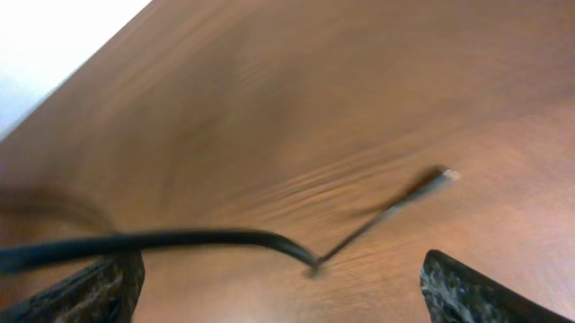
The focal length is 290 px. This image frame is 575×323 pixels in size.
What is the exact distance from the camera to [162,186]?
0.445m

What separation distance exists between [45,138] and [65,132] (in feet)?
0.253

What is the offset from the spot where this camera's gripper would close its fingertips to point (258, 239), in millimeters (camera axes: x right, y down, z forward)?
(-33, 63, 266)

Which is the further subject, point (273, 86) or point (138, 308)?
point (138, 308)

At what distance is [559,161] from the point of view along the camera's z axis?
0.240 m

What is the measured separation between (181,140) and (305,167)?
20.5 cm

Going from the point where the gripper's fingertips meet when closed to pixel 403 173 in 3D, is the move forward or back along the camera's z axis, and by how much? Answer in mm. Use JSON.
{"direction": "forward", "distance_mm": 198}

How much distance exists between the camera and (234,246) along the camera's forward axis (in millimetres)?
375

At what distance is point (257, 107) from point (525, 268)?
318mm

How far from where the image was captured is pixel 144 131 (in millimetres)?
475

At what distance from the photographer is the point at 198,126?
0.423m

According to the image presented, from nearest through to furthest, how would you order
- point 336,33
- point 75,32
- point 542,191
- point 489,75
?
point 542,191 → point 489,75 → point 336,33 → point 75,32

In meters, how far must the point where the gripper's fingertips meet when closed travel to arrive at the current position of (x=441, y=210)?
0.234

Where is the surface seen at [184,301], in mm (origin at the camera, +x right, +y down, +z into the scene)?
(-140, 196, 403)

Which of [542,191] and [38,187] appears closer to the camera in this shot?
[542,191]

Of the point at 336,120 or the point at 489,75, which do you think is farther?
the point at 336,120

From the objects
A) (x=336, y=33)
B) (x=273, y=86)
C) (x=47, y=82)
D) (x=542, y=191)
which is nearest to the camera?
(x=542, y=191)

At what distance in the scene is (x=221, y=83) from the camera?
411 mm

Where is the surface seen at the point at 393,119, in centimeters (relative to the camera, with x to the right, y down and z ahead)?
(11.2, -4.2, 30.3)

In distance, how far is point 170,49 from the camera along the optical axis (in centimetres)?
46.5

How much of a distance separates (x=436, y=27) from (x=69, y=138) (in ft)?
2.138

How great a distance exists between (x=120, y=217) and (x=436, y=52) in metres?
0.508

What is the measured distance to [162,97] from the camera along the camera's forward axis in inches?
18.26

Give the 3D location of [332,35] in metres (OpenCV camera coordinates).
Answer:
(0.056, -0.147, 0.342)

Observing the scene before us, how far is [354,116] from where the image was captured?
1.054 ft

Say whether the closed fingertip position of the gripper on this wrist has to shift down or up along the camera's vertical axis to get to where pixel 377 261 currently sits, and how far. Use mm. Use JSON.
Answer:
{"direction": "down", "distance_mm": 69}

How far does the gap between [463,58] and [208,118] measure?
31.4 centimetres
